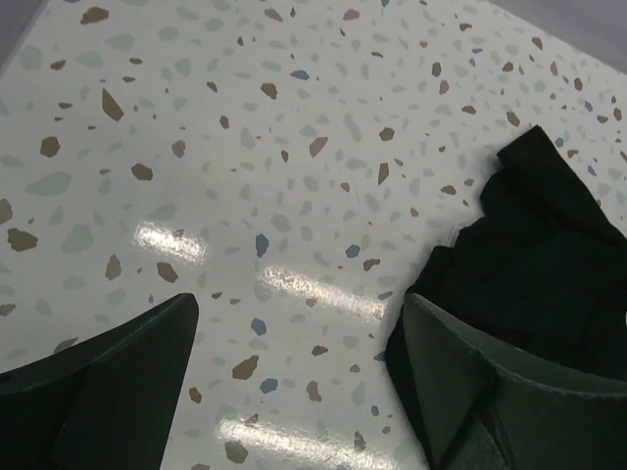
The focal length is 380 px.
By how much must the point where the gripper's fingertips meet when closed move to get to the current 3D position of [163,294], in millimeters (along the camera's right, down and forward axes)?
(-125, 23, 174)

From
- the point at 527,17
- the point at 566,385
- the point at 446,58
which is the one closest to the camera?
the point at 566,385

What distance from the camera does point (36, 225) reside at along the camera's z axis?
0.307 metres

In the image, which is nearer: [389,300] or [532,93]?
[389,300]

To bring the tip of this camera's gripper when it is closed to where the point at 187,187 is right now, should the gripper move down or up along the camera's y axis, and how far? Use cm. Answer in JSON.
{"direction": "up", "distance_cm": 7.0}

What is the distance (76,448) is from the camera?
0.241ft

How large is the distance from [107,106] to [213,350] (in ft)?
0.774

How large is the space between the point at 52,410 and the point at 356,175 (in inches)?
13.69

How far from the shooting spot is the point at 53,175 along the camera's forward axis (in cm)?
31.7

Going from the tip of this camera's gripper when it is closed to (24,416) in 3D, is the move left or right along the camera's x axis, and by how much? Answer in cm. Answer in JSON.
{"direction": "left", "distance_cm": 3.9}

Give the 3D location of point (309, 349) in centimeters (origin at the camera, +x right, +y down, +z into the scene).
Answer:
(-1.0, 10.0, 34.6)

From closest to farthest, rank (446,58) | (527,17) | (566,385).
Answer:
(566,385) → (446,58) → (527,17)

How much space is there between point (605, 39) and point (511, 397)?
25.92 inches

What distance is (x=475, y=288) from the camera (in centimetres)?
34.0

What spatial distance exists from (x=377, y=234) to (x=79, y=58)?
0.320 m

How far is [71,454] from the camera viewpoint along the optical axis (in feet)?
0.234

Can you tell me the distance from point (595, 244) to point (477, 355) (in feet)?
1.247

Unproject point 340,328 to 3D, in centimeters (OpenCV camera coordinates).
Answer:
(1.9, 8.4, 35.7)

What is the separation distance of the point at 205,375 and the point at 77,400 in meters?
0.265

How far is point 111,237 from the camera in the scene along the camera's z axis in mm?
320

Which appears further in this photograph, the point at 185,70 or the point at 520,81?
the point at 520,81

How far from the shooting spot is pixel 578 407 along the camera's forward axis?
0.050 m

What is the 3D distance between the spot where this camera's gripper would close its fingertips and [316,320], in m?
0.211

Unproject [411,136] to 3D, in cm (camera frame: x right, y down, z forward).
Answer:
(10.1, -11.1, 41.7)

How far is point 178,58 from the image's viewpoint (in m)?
0.364

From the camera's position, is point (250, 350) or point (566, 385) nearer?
point (566, 385)

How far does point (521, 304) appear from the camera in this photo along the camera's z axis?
340mm
